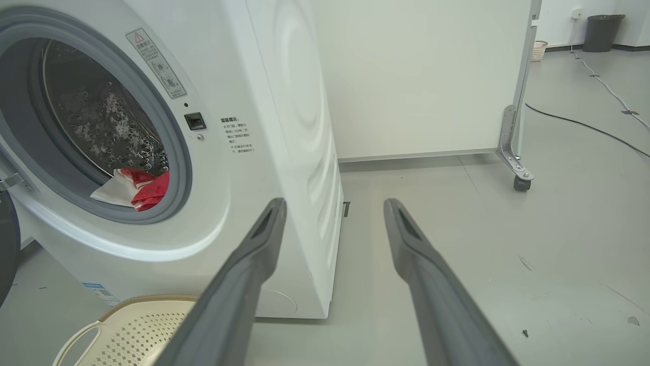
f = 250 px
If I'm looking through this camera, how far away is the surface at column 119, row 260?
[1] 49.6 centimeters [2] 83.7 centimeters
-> 1
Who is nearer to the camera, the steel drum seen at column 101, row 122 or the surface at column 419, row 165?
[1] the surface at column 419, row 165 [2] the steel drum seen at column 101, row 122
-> 2
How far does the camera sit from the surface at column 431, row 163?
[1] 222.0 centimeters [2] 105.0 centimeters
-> 2
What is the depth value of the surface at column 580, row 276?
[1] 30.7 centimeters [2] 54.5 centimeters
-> 2
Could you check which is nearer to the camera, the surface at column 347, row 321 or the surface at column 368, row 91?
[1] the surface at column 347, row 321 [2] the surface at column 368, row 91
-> 1
